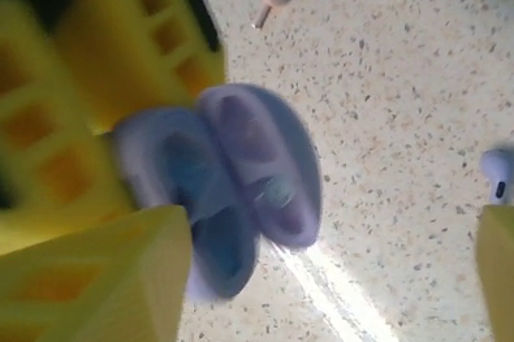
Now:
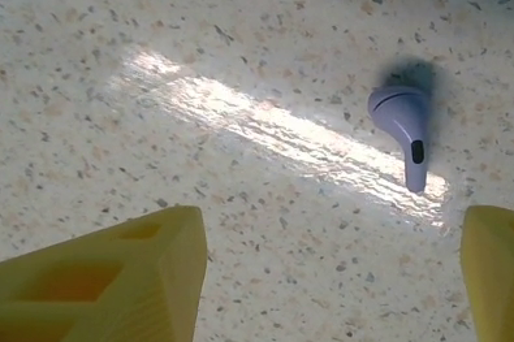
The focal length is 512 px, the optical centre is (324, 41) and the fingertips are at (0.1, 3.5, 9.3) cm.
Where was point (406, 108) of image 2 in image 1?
[501, 163]
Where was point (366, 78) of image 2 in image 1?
[484, 145]
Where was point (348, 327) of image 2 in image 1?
[402, 316]
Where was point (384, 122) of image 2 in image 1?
[485, 169]
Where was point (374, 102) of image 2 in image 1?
[483, 157]
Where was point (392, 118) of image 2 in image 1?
[491, 167]
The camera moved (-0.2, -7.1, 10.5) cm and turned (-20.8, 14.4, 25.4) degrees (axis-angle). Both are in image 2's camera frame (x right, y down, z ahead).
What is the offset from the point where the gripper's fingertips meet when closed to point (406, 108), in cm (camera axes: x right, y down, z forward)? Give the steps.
In image 1: (501, 163)
Lens distortion: small
Corrected for the turn = (501, 163) rotated by (20.8, -14.4, -25.4) degrees = (362, -78)
Shift in y = -78 - 108 = -186 px
Pixels from centre = -78 - 41 = -119 px
Depth = (focal length * move down - pixels from centre * move ahead) / shift = (512 * (-7.1) - (-119) * 10.5) / (-186) = (-3635.2 - (-1249.5)) / (-186) = -2385.7 / (-186) = 12.8 cm
Right of the camera = (x - centre x) * depth / focal length = (406 - 324) * 12.8 / 512 = 2.1 cm
Down from the camera = (y - centre y) * depth / focal length = (108 - 41) * 12.8 / 512 = 1.7 cm
From the fingertips = (right, down, depth) - fingertips = (2.1, 1.7, 12.8) - (0.1, 3.5, 9.3) = (2.0, -1.8, 3.5) cm
Between the fingers? no
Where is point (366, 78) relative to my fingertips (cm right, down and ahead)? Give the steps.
In image 1: (484, 145)
Lens distortion: small
Corrected for the turn = (484, 145) rotated by (20.8, -14.4, -25.4) degrees = (342, -87)
Shift in y = -87 - 78 = -165 px
Pixels from centre = -87 - 41 = -128 px
Depth = (focal length * move down - pixels from centre * move ahead) / shift = (512 * (-7.1) - (-128) * 10.5) / (-165) = (-3635.2 - (-1344)) / (-165) = -2291.2 / (-165) = 13.9 cm
Right of the camera = (x - centre x) * depth / focal length = (366 - 324) * 13.9 / 512 = 1.1 cm
Down from the camera = (y - centre y) * depth / focal length = (78 - 41) * 13.9 / 512 = 1.0 cm
From the fingertips = (right, down, depth) - fingertips = (1.1, 1.0, 13.9) - (0.1, 3.5, 9.3) = (1.0, -2.5, 4.6) cm
Between the fingers? no
